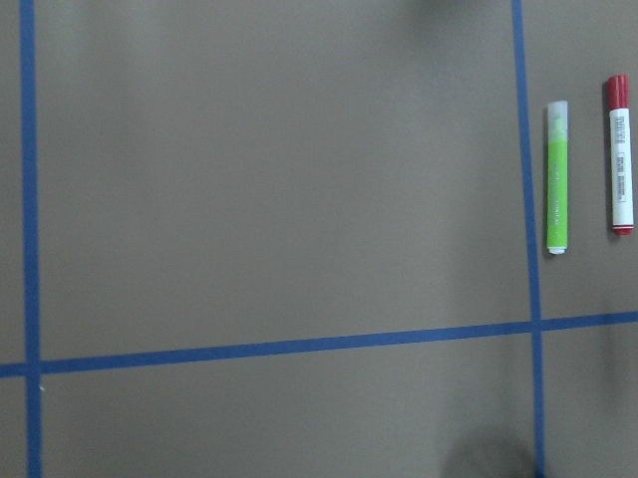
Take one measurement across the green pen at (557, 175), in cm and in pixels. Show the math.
True span ~ 13.5 cm
Opposite edges: (557, 102), (557, 254)
Apparent span = 254 - 102 = 152 px
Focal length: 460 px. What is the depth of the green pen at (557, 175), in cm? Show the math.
Distance = focal length * true span / apparent span = 460 * 13.5 / 152 = 40.9 cm
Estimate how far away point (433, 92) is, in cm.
39.4
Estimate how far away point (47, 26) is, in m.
0.339
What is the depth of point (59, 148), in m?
0.339
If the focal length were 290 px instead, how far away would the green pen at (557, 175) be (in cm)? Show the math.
Distance = focal length * true span / apparent span = 290 * 13.5 / 152 = 25.8 cm
